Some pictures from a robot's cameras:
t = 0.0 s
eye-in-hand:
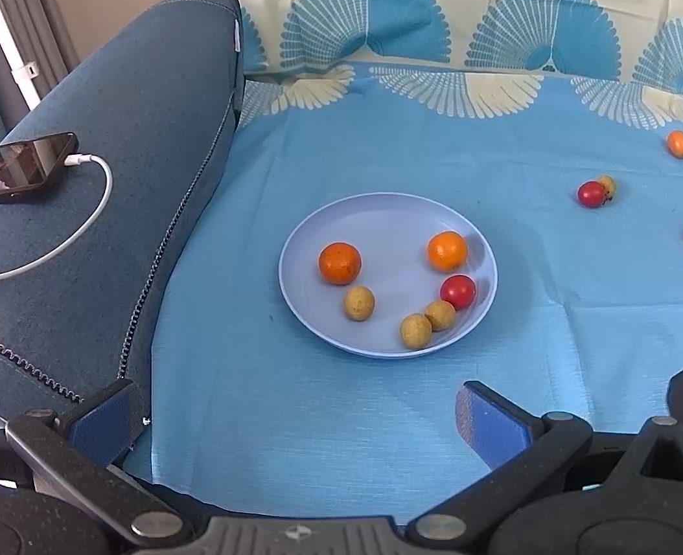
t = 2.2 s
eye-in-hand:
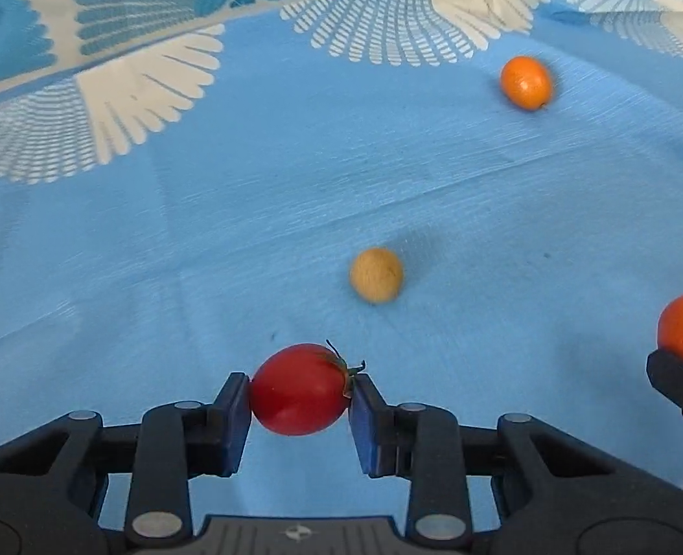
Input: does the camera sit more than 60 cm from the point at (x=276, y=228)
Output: Nope
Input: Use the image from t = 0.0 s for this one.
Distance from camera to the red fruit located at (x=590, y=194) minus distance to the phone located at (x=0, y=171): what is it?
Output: 17.0 cm
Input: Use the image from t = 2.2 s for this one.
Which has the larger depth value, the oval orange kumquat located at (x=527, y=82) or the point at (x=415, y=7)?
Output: The point at (x=415, y=7)
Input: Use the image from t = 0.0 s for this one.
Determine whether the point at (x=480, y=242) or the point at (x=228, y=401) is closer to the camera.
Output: The point at (x=228, y=401)
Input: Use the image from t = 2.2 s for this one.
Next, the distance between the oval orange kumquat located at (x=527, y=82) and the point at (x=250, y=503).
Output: 31.0 cm
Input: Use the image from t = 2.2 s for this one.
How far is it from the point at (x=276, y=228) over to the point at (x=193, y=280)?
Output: 5.5 cm
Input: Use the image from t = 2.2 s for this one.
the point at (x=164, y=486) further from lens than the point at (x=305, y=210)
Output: Nope
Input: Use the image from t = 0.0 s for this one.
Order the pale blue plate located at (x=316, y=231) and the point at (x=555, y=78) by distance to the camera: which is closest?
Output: The pale blue plate located at (x=316, y=231)
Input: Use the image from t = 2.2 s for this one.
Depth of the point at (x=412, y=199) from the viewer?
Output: 27.9 cm
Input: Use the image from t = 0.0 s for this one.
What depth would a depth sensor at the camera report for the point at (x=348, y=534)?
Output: 6.0 cm
